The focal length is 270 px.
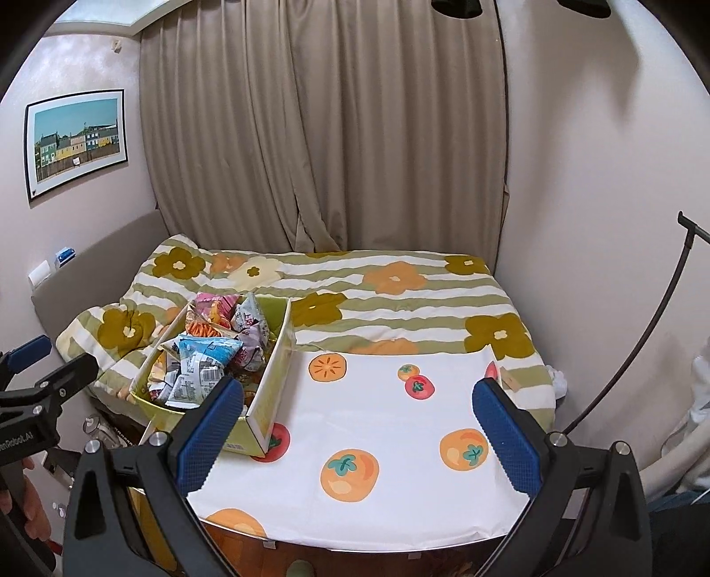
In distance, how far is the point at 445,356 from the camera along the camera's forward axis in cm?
53.2

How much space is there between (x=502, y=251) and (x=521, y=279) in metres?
0.267

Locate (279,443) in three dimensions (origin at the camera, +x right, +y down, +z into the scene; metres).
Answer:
(-0.122, 0.228, 0.386)

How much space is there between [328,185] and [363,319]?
780 millimetres

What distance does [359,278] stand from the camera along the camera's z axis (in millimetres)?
1139

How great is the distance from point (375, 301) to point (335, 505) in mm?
770

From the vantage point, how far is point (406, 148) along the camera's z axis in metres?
1.194

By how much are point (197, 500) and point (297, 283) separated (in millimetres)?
944

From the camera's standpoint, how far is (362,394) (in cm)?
46.6

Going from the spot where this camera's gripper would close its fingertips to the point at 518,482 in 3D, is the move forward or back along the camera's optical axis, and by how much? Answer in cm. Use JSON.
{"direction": "back", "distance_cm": 6.4}

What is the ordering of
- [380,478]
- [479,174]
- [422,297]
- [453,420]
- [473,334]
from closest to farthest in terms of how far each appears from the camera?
[380,478] → [453,420] → [473,334] → [422,297] → [479,174]

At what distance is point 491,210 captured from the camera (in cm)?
129.1

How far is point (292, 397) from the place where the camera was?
0.466 metres

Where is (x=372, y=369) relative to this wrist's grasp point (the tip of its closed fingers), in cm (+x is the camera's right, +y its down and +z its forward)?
(3.1, 9.4, 38.5)

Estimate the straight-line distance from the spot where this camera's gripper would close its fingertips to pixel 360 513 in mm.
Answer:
295

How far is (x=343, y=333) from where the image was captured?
85.4cm

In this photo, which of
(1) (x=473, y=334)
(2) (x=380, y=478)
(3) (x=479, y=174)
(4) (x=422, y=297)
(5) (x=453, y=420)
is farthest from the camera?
(3) (x=479, y=174)

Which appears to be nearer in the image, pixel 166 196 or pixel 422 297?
pixel 422 297

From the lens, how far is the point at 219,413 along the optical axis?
90 millimetres

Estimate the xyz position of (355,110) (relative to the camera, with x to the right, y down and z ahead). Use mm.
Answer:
(0, -954, 1120)

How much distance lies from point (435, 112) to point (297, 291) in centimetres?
107.6

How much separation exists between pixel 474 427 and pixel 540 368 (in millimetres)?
416

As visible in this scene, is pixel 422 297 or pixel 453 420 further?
pixel 422 297

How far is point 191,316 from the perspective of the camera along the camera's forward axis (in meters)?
0.418

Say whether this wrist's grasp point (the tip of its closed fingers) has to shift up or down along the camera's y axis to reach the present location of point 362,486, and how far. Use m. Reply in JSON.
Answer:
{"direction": "down", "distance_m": 0.225}

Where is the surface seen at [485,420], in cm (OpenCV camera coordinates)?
(5.5, 5.1, 9.9)

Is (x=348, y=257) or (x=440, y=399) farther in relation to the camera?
(x=348, y=257)
